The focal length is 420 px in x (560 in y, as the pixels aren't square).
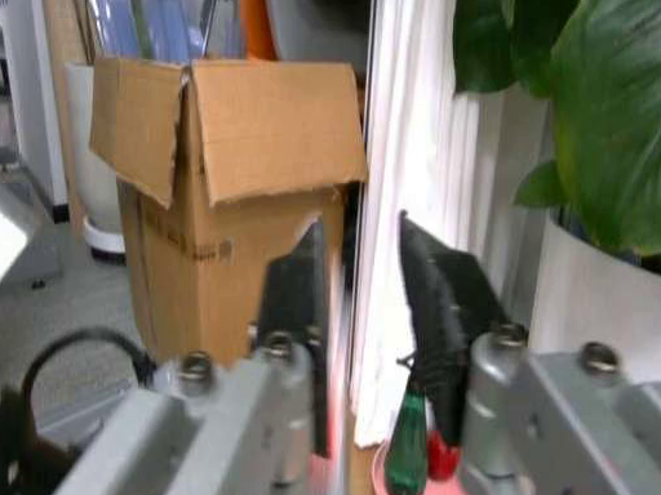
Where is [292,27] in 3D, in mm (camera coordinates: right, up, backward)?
(-94, 400, -1017)

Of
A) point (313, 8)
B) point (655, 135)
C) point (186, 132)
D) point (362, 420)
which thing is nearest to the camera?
point (655, 135)

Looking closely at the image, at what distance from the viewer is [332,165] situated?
0.80 m

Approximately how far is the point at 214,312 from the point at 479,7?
0.58m

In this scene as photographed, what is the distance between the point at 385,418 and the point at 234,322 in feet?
1.09

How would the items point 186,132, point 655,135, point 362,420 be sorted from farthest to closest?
1. point 362,420
2. point 186,132
3. point 655,135

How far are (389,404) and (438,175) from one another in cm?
34.8

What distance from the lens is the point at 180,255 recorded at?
0.77 metres

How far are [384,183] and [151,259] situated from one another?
0.51 metres

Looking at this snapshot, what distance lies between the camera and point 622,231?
33.7cm

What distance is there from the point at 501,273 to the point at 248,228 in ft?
1.85

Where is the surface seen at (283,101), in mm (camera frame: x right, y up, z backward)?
(-85, 195, -746)

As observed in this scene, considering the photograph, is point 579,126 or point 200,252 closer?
point 579,126

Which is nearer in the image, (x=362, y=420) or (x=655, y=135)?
(x=655, y=135)

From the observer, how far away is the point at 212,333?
78.2cm

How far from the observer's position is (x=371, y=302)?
2.592ft

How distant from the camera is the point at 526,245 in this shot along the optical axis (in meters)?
1.10

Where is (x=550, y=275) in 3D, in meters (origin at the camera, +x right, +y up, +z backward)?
(0.319, -0.030, -0.618)

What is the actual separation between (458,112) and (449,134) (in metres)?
0.03

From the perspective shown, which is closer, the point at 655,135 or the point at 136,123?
the point at 655,135

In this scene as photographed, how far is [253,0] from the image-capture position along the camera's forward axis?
43.14 inches

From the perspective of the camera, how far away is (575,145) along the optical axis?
0.37 metres

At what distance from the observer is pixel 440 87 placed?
2.320ft
